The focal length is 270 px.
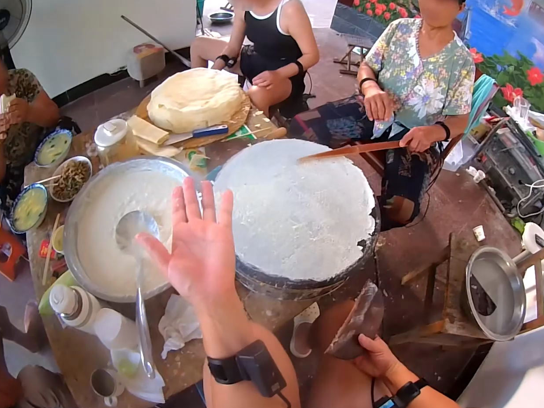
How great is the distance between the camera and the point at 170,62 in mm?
1909

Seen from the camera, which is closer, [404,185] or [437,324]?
[437,324]

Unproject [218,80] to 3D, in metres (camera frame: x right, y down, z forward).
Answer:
(-0.215, -0.473, 0.953)

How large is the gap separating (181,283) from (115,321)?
276 millimetres

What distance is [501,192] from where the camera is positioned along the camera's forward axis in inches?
52.77

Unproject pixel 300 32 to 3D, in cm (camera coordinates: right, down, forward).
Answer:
(10.5, -73.9, 98.7)

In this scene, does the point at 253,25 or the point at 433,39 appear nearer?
the point at 433,39

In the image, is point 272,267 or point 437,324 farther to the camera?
point 437,324

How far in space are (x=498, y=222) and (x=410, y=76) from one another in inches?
51.25

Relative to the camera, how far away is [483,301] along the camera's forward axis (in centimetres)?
58.7

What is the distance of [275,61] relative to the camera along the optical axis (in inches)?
47.08

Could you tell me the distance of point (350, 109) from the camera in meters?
0.949

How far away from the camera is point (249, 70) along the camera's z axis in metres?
1.330

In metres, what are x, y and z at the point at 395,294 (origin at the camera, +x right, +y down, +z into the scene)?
(0.555, 0.415, 1.086)

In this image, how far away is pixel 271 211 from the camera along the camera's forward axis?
0.546 meters

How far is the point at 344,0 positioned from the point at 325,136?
2554 millimetres

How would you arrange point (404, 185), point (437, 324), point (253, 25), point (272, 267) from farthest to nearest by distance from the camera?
1. point (253, 25)
2. point (404, 185)
3. point (437, 324)
4. point (272, 267)

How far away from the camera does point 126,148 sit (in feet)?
2.145

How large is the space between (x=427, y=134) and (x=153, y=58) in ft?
6.125

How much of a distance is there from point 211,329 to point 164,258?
3.90 inches

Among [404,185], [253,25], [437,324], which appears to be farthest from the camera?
[253,25]

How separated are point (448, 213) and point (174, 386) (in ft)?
5.166

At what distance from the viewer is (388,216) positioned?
0.870 meters
